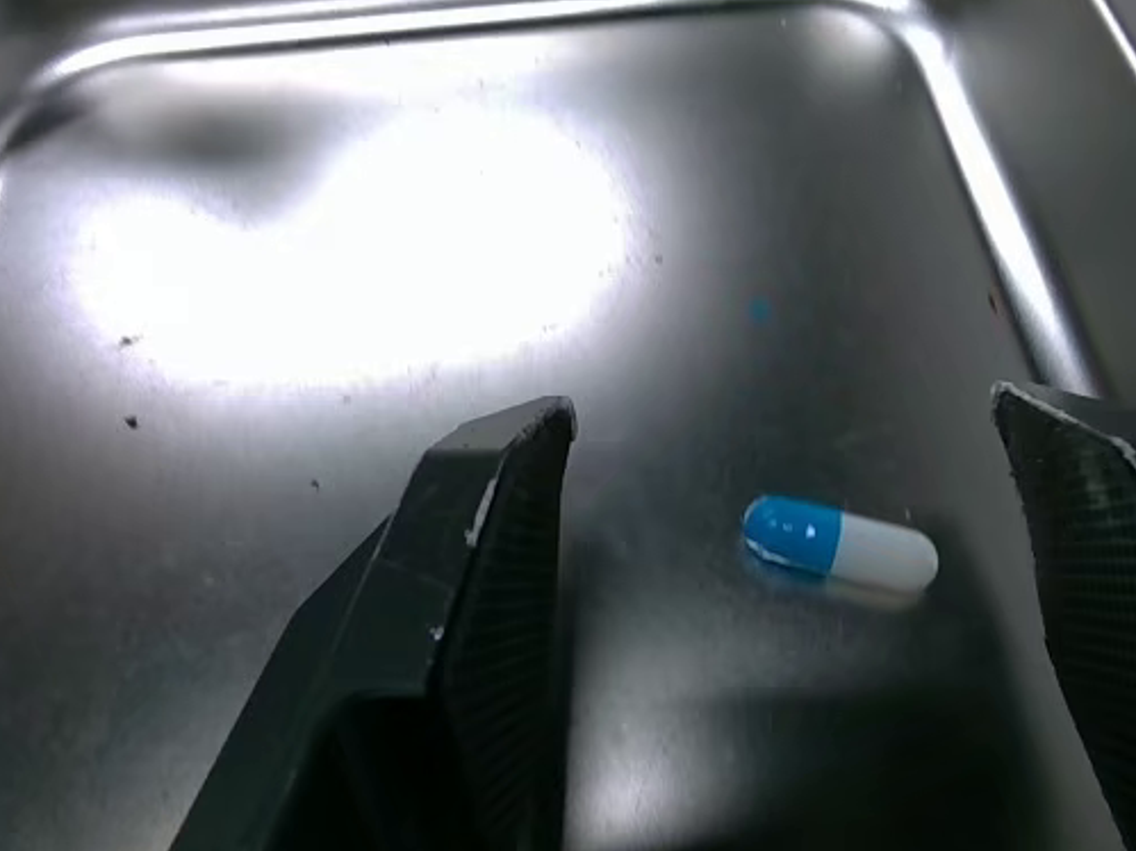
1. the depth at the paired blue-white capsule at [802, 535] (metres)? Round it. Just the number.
0.10
